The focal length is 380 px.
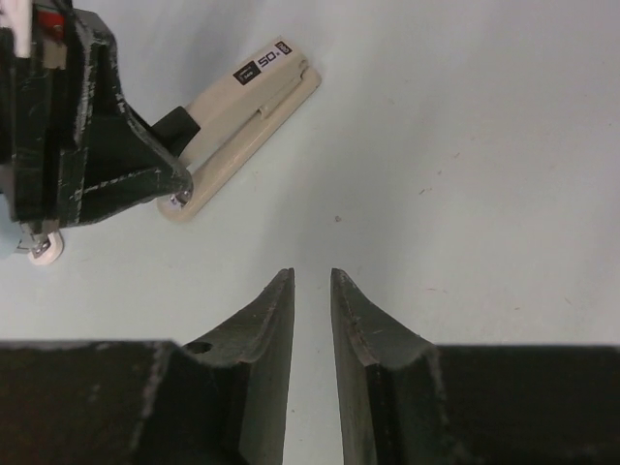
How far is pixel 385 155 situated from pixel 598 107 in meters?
0.124

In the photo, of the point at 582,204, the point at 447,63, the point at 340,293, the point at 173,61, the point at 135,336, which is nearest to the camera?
the point at 340,293

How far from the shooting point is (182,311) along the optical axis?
0.892ft

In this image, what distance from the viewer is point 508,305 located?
21.5 cm

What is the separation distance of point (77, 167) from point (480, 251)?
218 millimetres

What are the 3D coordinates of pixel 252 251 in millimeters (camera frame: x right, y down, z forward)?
(-43, 11, 263)

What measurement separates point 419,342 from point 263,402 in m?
0.034

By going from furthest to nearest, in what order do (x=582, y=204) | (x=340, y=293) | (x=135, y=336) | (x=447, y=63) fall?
(x=135, y=336)
(x=447, y=63)
(x=582, y=204)
(x=340, y=293)

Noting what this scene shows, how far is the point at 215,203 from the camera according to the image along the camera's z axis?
0.277 meters

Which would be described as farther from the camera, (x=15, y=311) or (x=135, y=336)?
(x=15, y=311)

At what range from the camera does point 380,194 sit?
244 mm

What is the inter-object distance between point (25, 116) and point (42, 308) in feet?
0.739

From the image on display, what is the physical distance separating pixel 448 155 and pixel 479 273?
75 millimetres

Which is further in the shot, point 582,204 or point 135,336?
point 135,336

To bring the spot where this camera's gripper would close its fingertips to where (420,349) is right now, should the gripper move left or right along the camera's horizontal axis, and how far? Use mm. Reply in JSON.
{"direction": "right", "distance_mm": 22}

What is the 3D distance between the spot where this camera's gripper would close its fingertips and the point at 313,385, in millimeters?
118

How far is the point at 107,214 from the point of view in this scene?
0.211m

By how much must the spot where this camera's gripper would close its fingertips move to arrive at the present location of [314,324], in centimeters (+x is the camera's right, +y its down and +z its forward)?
(0.1, 4.0, 9.5)

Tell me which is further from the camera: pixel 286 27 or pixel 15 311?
pixel 15 311

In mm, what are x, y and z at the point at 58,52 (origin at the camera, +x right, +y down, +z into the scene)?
(-96, -68, 140)

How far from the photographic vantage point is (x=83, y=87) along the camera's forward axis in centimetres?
15.5

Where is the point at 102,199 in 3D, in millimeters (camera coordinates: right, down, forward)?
(-115, -20, 204)

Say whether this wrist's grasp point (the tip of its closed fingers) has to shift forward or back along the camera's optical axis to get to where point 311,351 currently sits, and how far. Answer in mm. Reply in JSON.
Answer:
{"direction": "forward", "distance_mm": 92}

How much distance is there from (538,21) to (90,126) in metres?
0.261

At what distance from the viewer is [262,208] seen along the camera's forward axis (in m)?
0.266

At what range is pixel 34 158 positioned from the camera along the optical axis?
0.157 m

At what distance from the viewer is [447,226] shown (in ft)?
0.755
